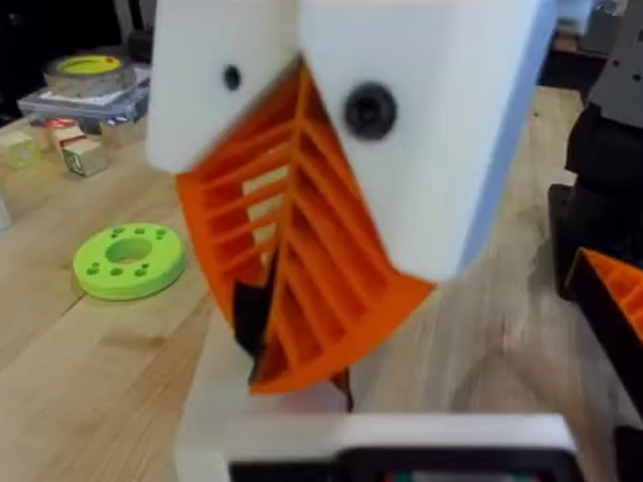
### Estimate the camera's range to point (208, 291). Tell me briefly.
About 41.5 cm from the camera.

### how far is it point (208, 291) to point (436, 86)
Tell me briefly.
About 34.7 cm.

### Which of point (292, 256) and point (398, 79) is the camera farther from? Answer in a sentence.
Point (292, 256) sits farther back.

### Measure point (398, 79) to point (292, 256), straight line. Tell me briefly.
Straight line: 5.4 cm.

### Depth check: is point (95, 225) in front of point (436, 86) from the camera's point of view?
No

